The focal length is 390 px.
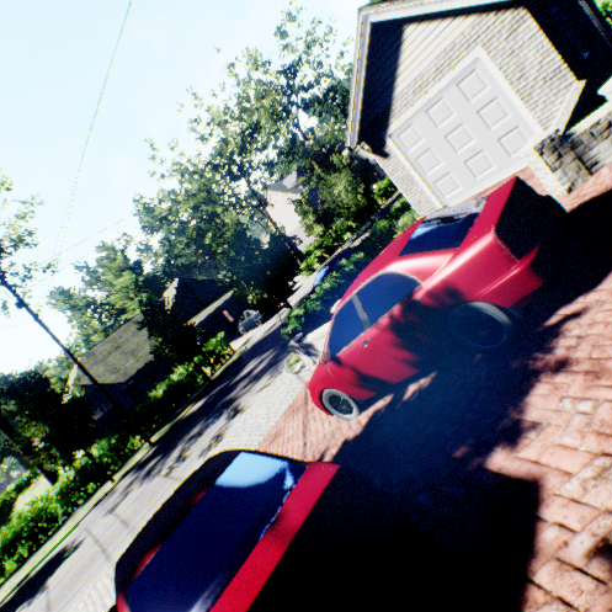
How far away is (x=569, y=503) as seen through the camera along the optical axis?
265 centimetres

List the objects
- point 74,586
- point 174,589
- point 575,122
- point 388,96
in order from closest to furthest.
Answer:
point 174,589, point 575,122, point 388,96, point 74,586

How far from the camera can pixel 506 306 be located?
4151mm

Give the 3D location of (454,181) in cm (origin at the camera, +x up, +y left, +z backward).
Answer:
(380, -450, -1180)

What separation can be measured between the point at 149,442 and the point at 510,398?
842 inches

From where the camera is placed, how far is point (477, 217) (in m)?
4.53

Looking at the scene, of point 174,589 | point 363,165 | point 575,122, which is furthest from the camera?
point 363,165

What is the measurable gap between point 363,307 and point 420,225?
1.32m

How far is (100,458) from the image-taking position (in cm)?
2230

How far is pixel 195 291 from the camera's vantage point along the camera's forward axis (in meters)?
39.4

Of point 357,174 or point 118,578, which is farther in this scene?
point 357,174

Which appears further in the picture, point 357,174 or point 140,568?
point 357,174

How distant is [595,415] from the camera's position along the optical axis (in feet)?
9.72

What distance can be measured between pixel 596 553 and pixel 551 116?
10.3 meters

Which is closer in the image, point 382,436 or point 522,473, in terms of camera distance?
point 522,473

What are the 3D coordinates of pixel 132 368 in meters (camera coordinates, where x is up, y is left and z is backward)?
(-5.33, 15.11, -34.35)

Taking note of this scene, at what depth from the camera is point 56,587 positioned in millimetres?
13180

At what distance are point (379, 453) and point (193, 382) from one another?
2405cm

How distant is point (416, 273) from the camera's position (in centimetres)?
463

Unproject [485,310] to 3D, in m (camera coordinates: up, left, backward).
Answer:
(-0.03, -1.91, -4.28)

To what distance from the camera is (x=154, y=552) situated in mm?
3099

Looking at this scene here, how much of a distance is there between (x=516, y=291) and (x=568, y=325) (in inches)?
21.1

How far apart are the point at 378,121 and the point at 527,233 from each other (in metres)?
9.25
